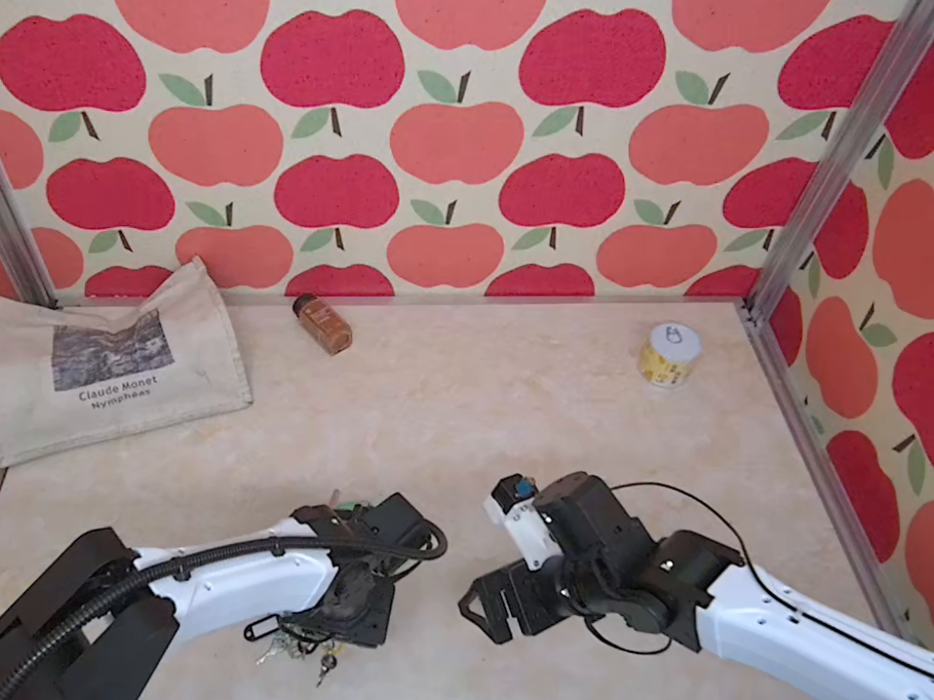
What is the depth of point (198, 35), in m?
0.96
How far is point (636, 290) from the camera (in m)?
1.26
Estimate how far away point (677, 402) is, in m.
1.11
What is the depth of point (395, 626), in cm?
89.2
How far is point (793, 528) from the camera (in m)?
0.97
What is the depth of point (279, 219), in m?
1.17
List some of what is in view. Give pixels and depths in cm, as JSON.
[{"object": "small amber bottle", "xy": [321, 320], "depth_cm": 116.2}]
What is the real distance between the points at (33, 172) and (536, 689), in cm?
97.0
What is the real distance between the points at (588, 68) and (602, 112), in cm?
7.1
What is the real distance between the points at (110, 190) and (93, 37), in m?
0.23
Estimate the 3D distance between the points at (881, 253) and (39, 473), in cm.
117.4
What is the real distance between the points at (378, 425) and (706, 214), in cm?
60.2
